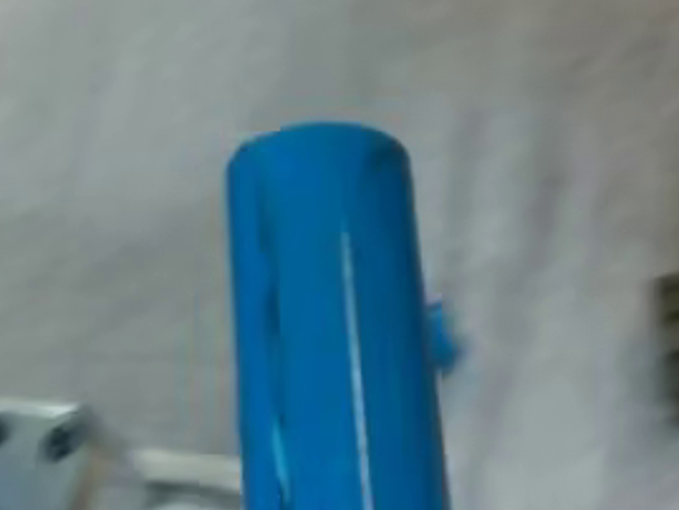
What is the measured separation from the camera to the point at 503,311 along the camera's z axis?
44.7 centimetres

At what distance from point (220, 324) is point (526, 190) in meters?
0.102

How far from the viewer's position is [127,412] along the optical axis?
471mm

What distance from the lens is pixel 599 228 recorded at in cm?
45.0

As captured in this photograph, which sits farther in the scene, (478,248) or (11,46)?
(11,46)

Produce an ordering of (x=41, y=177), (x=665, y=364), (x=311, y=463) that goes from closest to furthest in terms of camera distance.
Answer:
(x=311, y=463) < (x=665, y=364) < (x=41, y=177)

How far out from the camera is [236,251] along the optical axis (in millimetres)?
112

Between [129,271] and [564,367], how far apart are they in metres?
0.148

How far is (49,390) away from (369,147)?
15.28 inches

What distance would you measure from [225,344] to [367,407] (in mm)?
371

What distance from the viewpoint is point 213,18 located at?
1.760 ft

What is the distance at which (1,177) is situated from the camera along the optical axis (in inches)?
20.95

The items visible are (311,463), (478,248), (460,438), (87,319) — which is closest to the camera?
(311,463)

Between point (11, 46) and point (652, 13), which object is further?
point (11, 46)

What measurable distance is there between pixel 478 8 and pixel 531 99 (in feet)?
0.135

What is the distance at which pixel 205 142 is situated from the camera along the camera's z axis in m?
0.511

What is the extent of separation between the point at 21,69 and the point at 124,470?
194 mm

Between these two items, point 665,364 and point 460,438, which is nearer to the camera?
point 665,364

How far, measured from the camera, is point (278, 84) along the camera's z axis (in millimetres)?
514

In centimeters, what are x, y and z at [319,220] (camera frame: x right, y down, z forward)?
(-0.1, -0.2, 10.8)

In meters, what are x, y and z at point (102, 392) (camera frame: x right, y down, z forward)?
(-0.074, 0.043, 0.477)

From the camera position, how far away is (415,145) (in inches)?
19.09

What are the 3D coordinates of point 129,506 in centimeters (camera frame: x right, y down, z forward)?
(-5.7, 6.9, 41.8)
